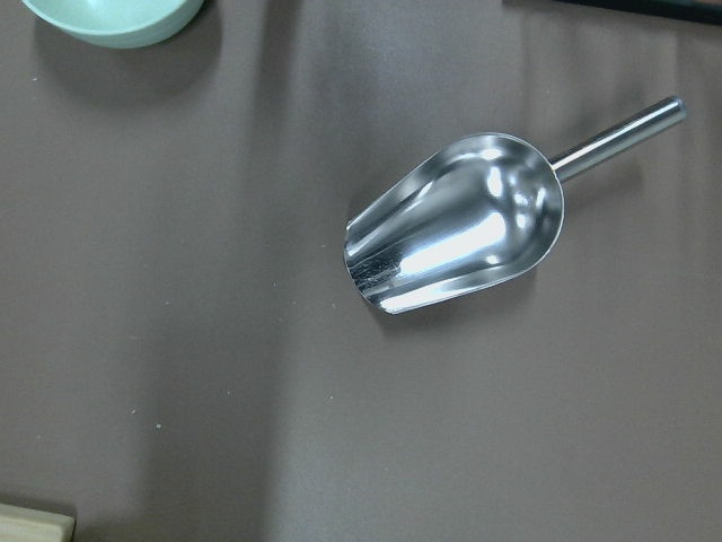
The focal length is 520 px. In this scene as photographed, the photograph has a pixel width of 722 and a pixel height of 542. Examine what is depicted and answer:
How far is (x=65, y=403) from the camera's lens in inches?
13.81

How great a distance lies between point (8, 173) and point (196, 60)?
0.506ft

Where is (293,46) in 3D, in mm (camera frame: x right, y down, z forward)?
(-50, -164, 384)

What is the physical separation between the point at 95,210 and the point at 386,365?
0.756ft

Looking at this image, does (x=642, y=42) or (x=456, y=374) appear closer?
(x=456, y=374)

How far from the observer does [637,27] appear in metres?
0.396

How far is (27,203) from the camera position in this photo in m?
0.364

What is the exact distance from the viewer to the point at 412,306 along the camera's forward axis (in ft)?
1.160

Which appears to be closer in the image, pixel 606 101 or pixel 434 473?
pixel 434 473

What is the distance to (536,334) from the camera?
369 millimetres

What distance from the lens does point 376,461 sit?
35.5 cm

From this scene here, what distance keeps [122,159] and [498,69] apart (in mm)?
281

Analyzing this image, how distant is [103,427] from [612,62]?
1.473ft

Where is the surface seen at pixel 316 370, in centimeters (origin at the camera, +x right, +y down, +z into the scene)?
(-3.2, 7.0, 36.0)

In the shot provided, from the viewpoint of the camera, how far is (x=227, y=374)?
35.7 cm

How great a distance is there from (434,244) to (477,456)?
0.149 m

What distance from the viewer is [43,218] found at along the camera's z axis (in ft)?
1.192

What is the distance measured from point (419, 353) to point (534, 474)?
114 mm

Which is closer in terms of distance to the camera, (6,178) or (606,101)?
(6,178)

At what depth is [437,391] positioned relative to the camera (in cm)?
36.2

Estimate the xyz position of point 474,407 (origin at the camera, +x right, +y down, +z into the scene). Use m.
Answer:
(0.078, 0.096, 0.362)
